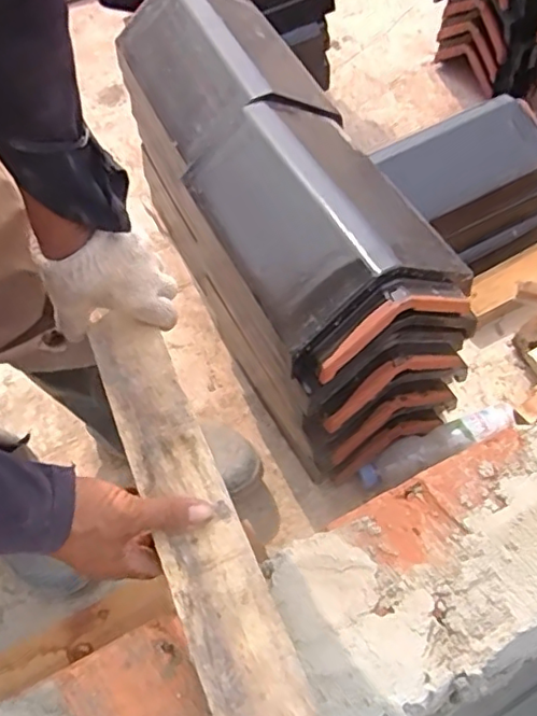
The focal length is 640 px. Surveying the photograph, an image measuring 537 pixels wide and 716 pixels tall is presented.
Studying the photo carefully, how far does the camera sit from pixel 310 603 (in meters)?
0.482

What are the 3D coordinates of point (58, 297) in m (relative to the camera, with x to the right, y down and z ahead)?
(-0.185, -0.053, 0.571)

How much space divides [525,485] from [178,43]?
2.383 ft

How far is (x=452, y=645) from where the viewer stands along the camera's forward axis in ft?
1.515

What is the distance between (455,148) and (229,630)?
85.6 cm

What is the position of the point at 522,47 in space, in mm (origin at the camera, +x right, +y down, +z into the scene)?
(459, -559, 1162)

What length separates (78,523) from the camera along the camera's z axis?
42.7 cm

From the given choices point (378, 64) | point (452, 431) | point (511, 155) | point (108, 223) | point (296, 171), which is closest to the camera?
point (108, 223)

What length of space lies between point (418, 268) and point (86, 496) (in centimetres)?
37.5

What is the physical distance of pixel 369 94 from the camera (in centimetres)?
136.9

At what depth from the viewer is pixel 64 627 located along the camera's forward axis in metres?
0.746

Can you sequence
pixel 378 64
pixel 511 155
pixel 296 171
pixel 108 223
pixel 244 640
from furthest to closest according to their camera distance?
pixel 378 64
pixel 511 155
pixel 296 171
pixel 108 223
pixel 244 640

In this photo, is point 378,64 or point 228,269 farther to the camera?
point 378,64

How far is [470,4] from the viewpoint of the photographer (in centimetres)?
122.3

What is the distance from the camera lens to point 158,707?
448mm

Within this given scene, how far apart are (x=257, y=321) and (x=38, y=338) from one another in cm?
23.3

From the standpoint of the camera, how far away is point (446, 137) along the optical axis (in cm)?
102.9

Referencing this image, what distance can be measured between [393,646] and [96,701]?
8.64 inches

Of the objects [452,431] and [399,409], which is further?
[452,431]

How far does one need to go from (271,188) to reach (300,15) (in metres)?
0.692

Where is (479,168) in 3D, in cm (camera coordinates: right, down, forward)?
(33.6, -30.1, 101.7)

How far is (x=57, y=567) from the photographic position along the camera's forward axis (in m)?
0.836

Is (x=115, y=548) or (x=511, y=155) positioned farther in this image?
(x=511, y=155)
